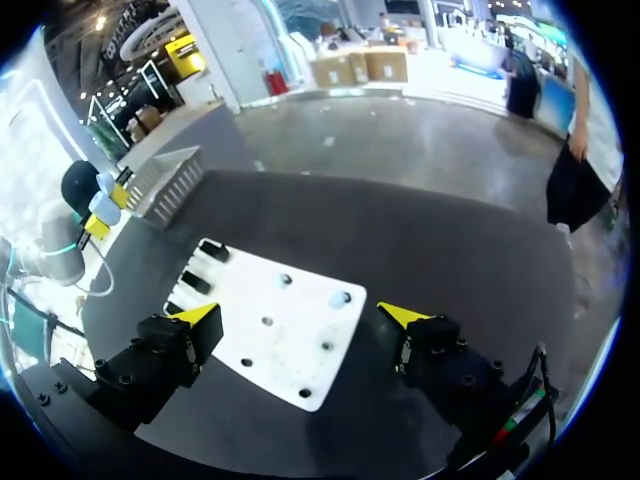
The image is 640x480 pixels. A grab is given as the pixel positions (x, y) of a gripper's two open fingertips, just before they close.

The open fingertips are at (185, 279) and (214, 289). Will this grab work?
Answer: Yes

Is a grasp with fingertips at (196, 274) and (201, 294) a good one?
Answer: No

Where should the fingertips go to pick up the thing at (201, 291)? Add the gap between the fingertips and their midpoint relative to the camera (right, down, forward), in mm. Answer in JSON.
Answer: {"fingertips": [[192, 295], [204, 273]], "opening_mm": 42, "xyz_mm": [-174, 81, 300]}

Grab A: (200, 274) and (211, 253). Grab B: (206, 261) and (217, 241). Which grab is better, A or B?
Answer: B

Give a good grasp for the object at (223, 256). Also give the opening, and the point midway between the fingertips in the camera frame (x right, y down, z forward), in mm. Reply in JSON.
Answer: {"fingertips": [[208, 270], [225, 237]], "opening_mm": 64, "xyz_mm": [-147, 33, 324]}

